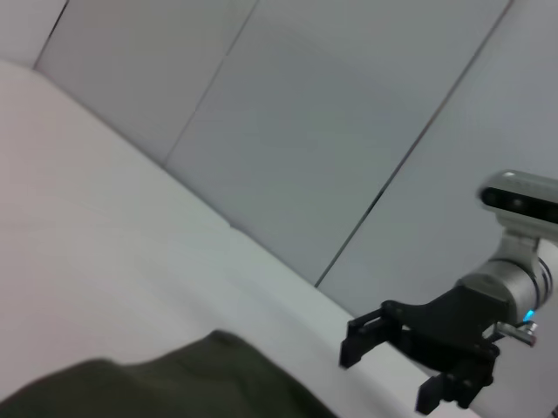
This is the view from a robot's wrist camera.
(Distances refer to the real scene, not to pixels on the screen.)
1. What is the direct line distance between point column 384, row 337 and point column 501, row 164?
435 millimeters
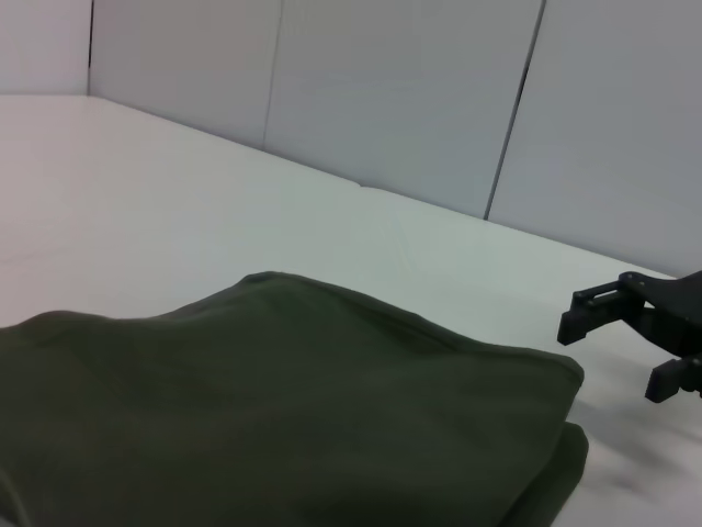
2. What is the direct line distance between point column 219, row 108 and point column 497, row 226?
479 millimeters
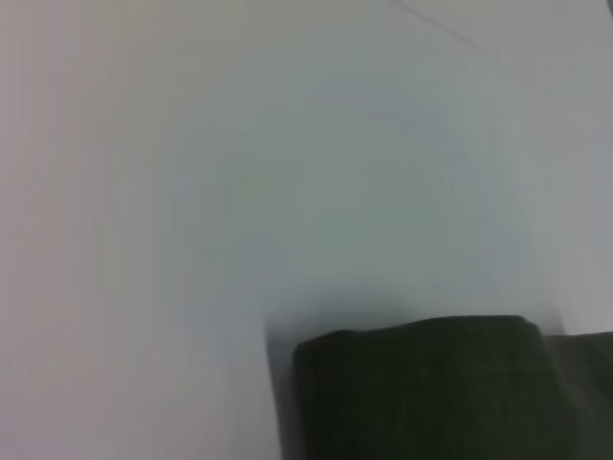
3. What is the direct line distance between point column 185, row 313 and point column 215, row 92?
94 millimeters
